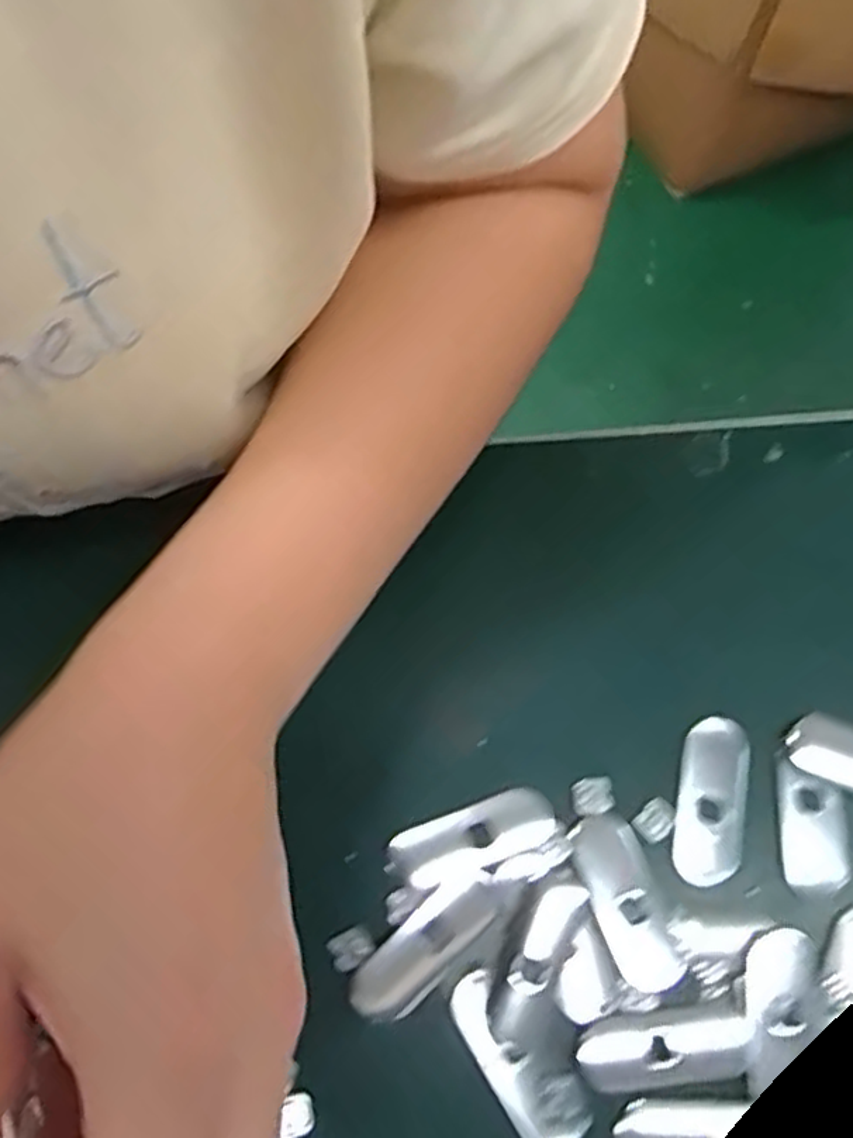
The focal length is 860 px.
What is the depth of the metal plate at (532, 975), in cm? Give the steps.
Edge pixels: (550, 876), (529, 1052)
Physical size ≈ 5.2 cm
Size in the image = sqrt((550 - 529)^2 + (1052 - 876)^2) = 177 px
Depth = focal length * physical size / size in the image = 860 * 5.2 / 177 = 25.3 cm
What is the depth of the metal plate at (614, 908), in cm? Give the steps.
Edge pixels: (592, 817), (660, 994)
Physical size ≈ 5.7 cm
Size in the image = sqrt((660 - 592)^2 + (994 - 817)^2) = 190 px
Depth = focal length * physical size / size in the image = 860 * 5.7 / 190 = 25.8 cm
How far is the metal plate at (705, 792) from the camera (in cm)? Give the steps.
Edge pixels: (719, 716), (703, 888)
Physical size ≈ 5.5 cm
Size in the image = sqrt((719 - 703)^2 + (888 - 716)^2) = 173 px
Depth = focal length * physical size / size in the image = 860 * 5.5 / 173 = 27.3 cm
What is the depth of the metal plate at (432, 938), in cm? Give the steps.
Edge pixels: (490, 877), (358, 1014)
Physical size ≈ 5.6 cm
Size in the image = sqrt((490 - 358)^2 + (1014 - 877)^2) = 190 px
Depth = focal length * physical size / size in the image = 860 * 5.6 / 190 = 25.3 cm
